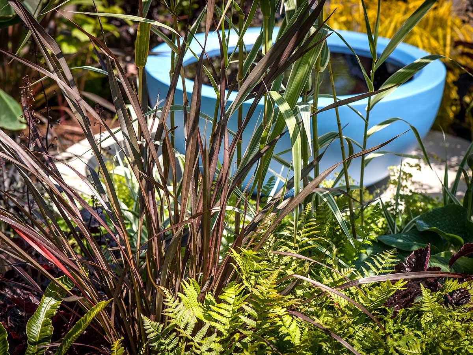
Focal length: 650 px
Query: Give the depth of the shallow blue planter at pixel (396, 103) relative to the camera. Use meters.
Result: 1.853 m
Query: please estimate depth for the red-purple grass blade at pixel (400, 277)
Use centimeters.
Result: 107.3 cm
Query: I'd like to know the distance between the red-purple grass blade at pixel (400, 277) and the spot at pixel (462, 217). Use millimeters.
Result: 426 mm
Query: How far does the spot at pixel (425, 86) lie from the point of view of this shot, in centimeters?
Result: 192.5 cm
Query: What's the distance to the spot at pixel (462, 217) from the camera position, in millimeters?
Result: 1426 mm
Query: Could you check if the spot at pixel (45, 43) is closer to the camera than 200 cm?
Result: yes
